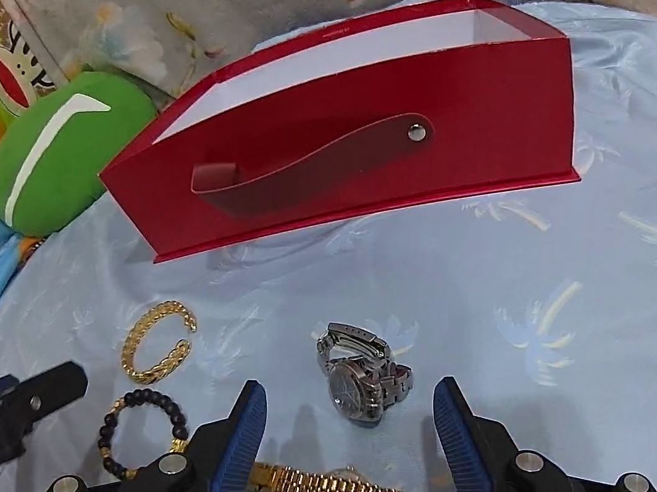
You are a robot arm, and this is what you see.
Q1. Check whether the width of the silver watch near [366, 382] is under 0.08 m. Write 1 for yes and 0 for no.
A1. 1

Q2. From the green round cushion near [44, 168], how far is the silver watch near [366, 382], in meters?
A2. They're about 0.652 m apart.

